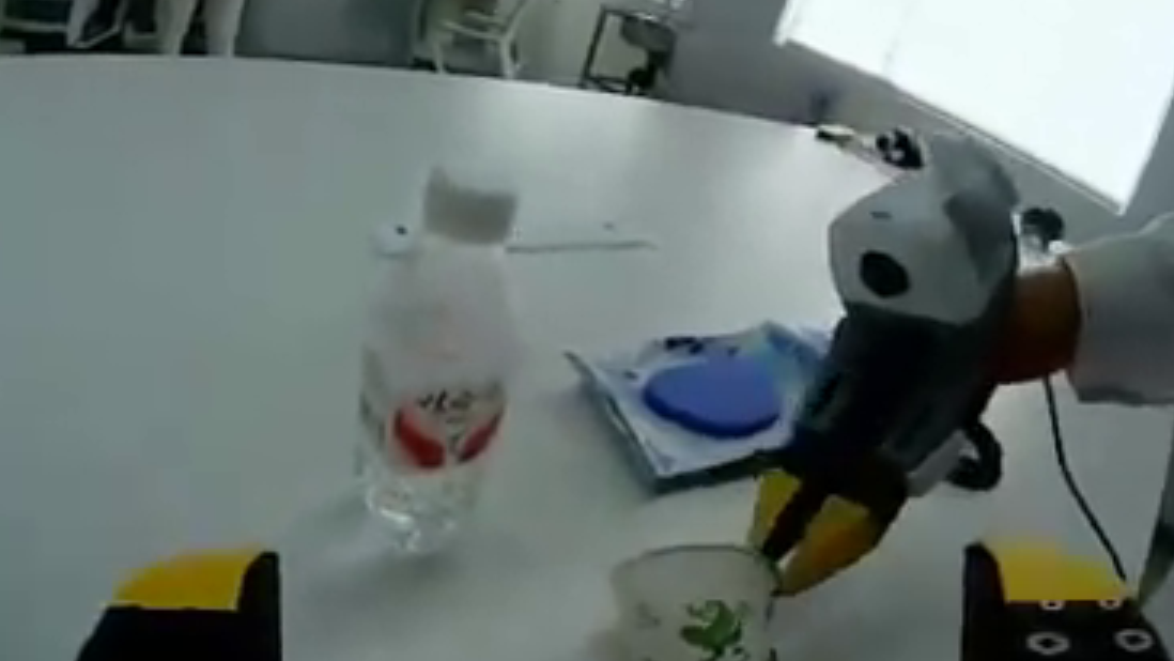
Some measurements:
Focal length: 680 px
Q1. In a Ken Burns effect going from the white cap at <460, 210> to the blue round lid at <716, 396>, does the view drift right or left?
A1. right

Q2. In a frame centered on the blue round lid at <716, 396> with image x pointing right, is the x coordinate of the white cap at <460, 210> positive or negative?
A2. negative

Q3. Looking from the bottom of the picture upward, is the white cap at <460, 210> seen later than the blue round lid at <716, 396>?
A3. yes

